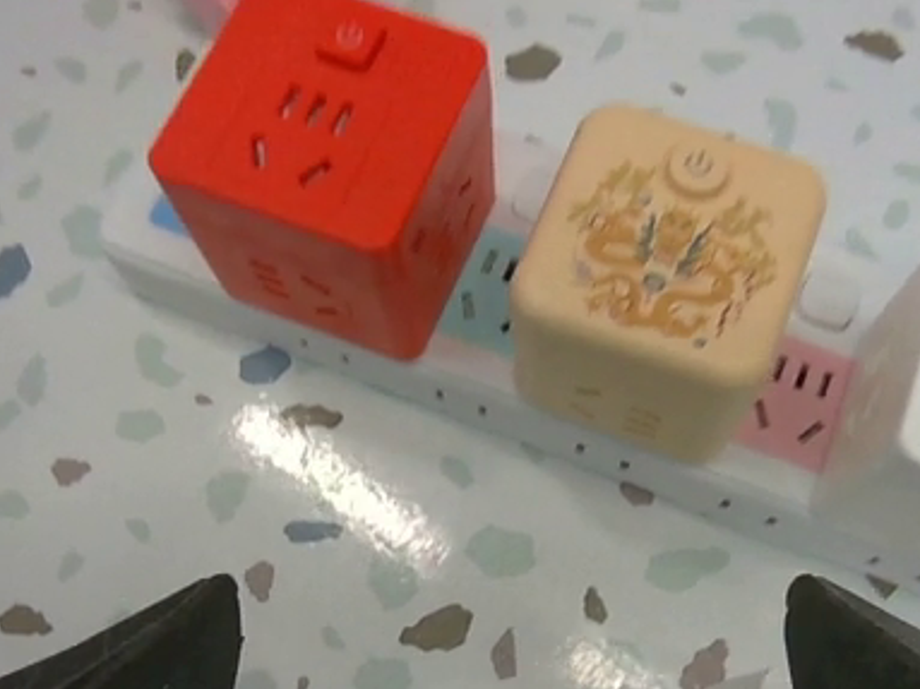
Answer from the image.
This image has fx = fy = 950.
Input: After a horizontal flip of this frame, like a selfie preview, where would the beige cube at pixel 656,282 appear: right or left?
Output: left
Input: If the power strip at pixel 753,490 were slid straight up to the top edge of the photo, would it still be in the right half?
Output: yes
